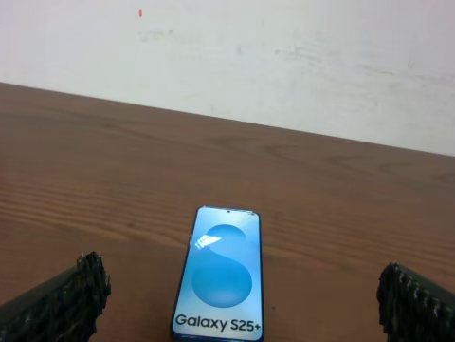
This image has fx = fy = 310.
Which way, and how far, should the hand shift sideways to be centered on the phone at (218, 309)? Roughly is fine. 2 centimetres left
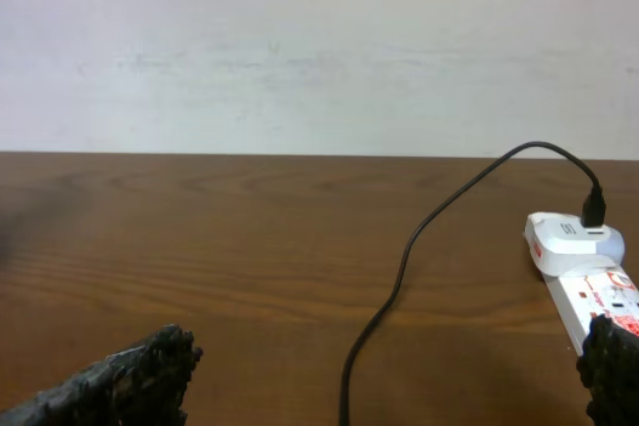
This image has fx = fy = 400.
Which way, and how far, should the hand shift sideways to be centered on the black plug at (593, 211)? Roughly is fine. 18 centimetres right
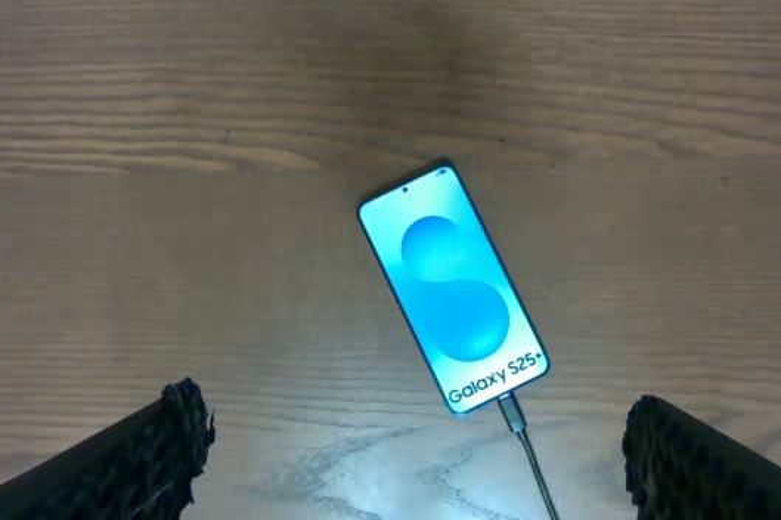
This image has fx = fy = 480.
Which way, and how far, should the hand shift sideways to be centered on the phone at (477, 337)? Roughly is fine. 4 centimetres right
